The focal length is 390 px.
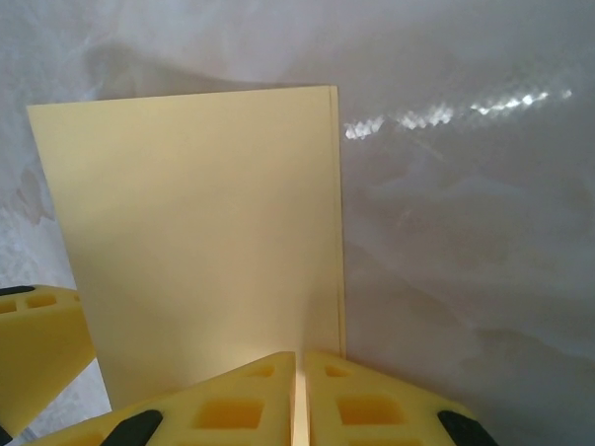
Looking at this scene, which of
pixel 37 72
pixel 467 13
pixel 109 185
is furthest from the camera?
pixel 37 72

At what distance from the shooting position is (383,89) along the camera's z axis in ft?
0.209

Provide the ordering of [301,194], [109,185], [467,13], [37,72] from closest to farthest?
[467,13] → [301,194] → [109,185] → [37,72]

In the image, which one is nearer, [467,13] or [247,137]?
[467,13]

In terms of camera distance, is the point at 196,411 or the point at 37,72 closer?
the point at 196,411

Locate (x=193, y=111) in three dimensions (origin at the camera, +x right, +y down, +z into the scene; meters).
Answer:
(-0.022, -0.024, 0.084)

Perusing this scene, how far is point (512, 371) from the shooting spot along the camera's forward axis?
0.064 m

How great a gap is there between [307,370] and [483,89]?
62 millimetres

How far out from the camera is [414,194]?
0.066 m

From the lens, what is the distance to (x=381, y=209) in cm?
7.1

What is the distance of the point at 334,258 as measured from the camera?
0.263 feet

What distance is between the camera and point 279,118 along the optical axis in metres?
0.076

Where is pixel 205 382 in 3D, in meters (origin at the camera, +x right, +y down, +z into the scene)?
(-0.017, 0.030, 0.074)

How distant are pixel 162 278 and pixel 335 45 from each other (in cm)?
7.4

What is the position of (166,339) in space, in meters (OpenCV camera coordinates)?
(-0.039, 0.035, 0.114)

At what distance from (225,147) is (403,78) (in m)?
0.040

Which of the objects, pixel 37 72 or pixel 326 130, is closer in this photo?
pixel 326 130

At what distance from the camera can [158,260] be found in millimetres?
104

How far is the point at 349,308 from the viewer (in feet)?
0.271

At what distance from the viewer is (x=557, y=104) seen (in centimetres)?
5.0

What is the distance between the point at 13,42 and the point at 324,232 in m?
0.150

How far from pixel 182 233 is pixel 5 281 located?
0.913 feet
